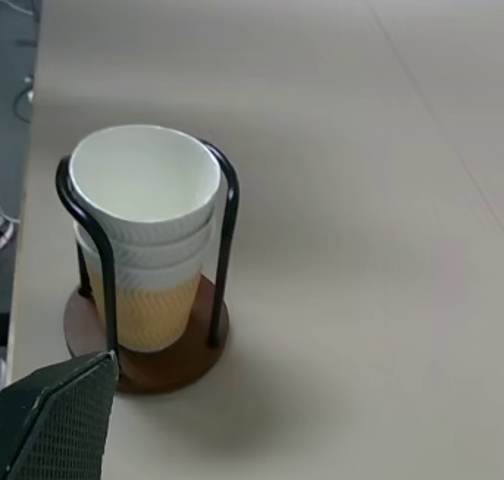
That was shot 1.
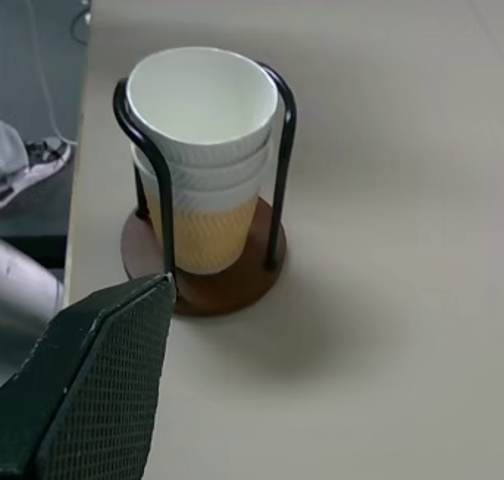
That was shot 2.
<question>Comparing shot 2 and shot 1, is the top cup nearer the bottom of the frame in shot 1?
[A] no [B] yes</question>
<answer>[B] yes</answer>
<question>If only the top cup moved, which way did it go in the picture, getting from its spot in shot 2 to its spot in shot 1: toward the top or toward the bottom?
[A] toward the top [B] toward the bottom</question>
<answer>[B] toward the bottom</answer>
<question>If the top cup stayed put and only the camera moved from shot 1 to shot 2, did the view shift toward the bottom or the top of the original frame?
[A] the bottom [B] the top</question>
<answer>[A] the bottom</answer>
